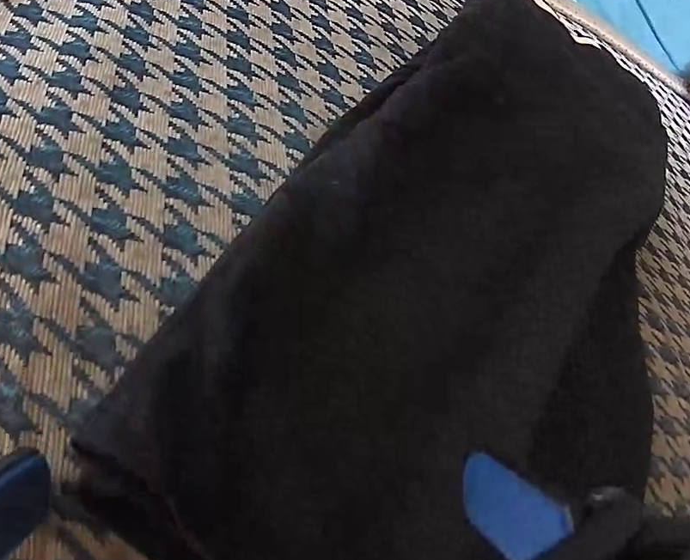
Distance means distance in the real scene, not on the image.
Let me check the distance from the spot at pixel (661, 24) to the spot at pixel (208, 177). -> 65 cm
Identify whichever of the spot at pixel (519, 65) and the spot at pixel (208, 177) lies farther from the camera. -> The spot at pixel (519, 65)
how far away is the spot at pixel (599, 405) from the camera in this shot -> 26 cm
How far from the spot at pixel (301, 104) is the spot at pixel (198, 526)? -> 19 cm
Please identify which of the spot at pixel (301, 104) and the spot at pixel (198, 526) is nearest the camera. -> The spot at pixel (198, 526)
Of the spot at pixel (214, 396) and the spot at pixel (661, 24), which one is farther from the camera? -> The spot at pixel (661, 24)
